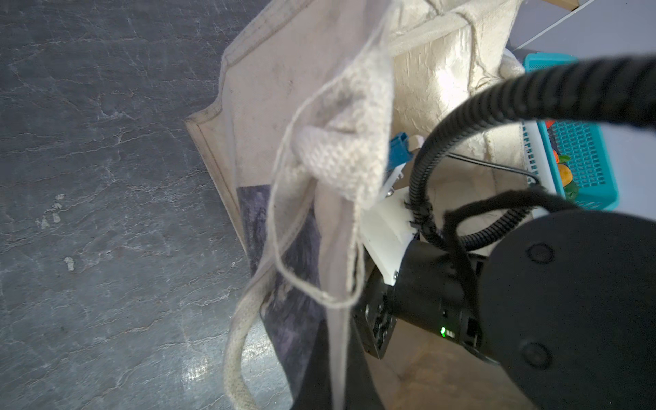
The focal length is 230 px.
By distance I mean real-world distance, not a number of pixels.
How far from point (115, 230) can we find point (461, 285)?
34.9 centimetres

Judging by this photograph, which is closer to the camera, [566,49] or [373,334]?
[373,334]

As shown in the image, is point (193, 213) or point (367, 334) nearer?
point (367, 334)

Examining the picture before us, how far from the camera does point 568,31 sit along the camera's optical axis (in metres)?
0.585

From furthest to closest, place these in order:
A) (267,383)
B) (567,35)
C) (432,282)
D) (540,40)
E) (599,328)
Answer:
(540,40), (567,35), (267,383), (432,282), (599,328)

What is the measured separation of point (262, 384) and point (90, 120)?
368 millimetres

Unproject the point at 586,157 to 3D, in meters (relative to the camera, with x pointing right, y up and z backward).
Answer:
(0.635, 0.103, -0.569)

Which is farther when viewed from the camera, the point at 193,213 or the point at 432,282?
the point at 193,213

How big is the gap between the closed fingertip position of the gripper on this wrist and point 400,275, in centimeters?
7.7

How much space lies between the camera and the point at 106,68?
0.278 meters

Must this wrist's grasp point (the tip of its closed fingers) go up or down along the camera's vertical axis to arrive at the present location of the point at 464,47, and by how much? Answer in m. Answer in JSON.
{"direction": "up", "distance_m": 0.166}

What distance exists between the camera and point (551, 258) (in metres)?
0.071

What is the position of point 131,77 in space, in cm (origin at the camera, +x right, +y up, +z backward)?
(-25.1, 14.6, -28.7)

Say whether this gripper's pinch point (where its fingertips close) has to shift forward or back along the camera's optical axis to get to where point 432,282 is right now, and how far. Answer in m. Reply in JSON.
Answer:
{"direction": "forward", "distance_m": 0.050}

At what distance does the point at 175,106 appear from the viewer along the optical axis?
0.989ft

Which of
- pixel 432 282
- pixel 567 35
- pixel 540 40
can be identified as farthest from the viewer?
pixel 540 40

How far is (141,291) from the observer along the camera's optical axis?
0.266m

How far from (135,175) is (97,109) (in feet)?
0.269

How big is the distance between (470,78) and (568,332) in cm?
19.5

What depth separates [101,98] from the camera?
27.3 centimetres

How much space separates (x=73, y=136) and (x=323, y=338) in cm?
35.9

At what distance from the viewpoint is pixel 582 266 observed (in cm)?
6.6

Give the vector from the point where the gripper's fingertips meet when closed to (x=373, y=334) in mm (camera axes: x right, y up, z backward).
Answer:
(28, -29, -55)

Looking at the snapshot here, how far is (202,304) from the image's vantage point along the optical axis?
0.942 feet

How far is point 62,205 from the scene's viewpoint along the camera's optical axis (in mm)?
248

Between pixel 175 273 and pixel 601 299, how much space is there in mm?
347

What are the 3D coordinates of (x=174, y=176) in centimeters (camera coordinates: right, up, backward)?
(-20.0, 3.1, -29.2)
